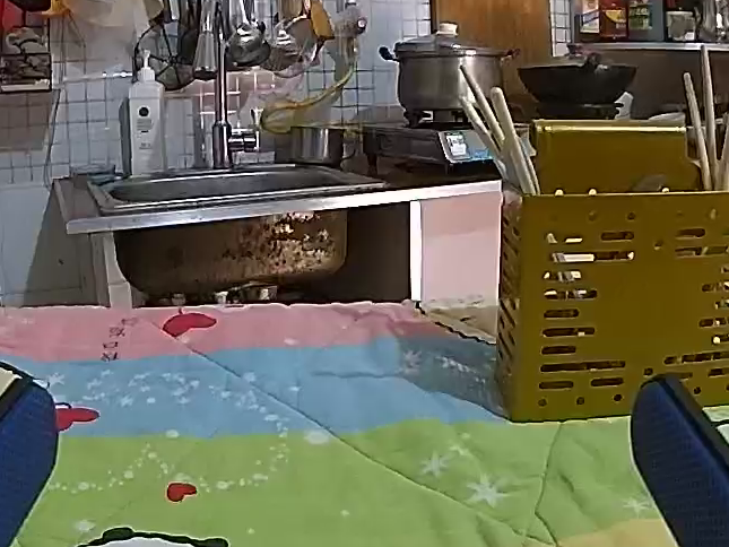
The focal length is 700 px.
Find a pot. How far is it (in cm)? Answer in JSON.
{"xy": [431, 84], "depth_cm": 152.6}
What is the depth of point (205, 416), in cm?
37.4
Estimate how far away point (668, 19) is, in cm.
200.6
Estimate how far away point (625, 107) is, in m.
2.039
